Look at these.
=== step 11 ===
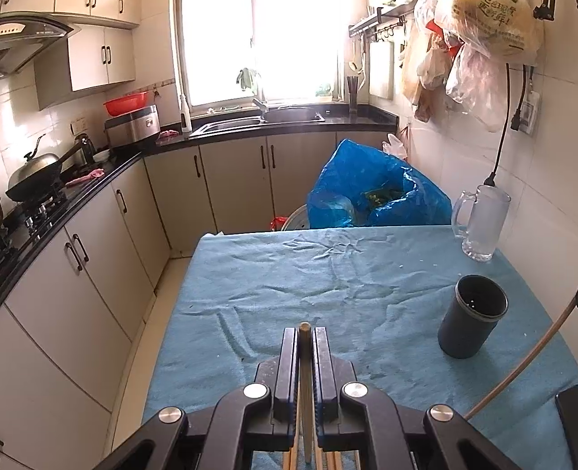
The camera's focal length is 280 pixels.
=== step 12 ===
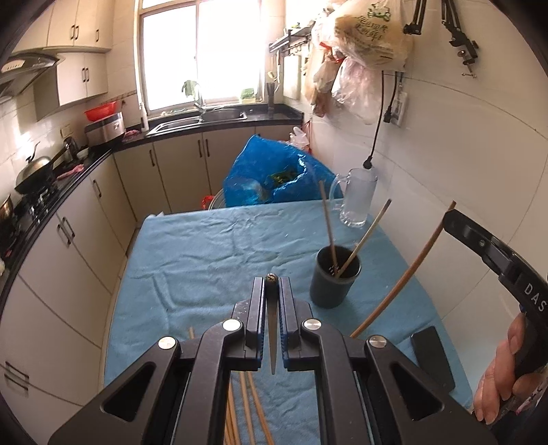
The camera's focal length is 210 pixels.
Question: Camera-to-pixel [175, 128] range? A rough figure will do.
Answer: 1.28 metres

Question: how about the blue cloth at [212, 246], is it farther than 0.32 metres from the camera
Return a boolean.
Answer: true

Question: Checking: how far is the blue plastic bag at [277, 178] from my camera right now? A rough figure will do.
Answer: 0.92 metres

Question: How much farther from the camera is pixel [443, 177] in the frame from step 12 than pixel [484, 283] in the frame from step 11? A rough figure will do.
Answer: 0.09 metres

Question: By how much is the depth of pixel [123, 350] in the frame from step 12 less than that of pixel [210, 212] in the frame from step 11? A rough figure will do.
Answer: 1.37 metres

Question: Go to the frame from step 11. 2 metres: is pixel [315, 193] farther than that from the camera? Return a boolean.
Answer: false

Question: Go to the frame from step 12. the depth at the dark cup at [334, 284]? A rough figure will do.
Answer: 0.33 metres

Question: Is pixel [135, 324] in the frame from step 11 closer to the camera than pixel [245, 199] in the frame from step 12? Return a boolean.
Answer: false

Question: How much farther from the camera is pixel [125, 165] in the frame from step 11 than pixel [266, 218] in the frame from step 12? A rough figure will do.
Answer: 0.63 metres

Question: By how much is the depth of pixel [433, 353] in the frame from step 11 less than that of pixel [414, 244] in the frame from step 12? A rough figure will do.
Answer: 0.22 metres

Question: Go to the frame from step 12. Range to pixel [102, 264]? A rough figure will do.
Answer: 1.01 metres

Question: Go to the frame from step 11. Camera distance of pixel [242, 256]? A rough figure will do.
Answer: 0.56 metres

